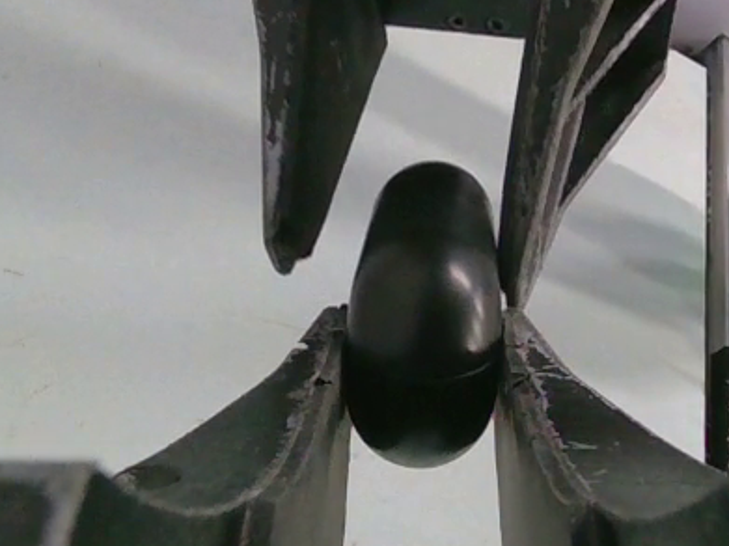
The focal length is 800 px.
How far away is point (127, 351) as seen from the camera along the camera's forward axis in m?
0.45

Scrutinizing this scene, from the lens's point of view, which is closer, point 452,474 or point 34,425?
point 34,425

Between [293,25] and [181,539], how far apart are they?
4.70 inches

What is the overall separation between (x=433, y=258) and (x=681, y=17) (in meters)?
0.81

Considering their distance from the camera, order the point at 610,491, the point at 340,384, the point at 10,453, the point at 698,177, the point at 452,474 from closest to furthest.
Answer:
the point at 610,491 < the point at 340,384 < the point at 10,453 < the point at 452,474 < the point at 698,177

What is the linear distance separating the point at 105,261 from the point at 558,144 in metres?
0.37

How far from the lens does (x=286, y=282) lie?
50.3 cm

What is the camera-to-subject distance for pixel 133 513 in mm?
44

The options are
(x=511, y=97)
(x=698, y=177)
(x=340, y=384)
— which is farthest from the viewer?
(x=698, y=177)

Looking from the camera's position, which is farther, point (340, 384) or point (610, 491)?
point (340, 384)

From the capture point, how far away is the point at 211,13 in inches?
22.47

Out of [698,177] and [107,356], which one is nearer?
[107,356]

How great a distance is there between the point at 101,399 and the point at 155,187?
0.441 ft

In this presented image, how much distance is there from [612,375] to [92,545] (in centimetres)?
56.6

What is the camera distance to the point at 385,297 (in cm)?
12.0

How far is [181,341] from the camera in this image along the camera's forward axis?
46.5 centimetres

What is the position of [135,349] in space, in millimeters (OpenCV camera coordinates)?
(-123, 41, 453)

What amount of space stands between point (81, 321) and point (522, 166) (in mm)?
360

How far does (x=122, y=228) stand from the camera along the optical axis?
48.0cm

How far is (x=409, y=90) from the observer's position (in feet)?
2.00

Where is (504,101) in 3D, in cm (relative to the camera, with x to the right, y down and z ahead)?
(11.5, -14.1, 64.4)

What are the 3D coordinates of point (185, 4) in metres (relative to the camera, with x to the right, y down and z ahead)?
(-0.125, -0.189, 0.567)

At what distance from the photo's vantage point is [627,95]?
0.17 metres
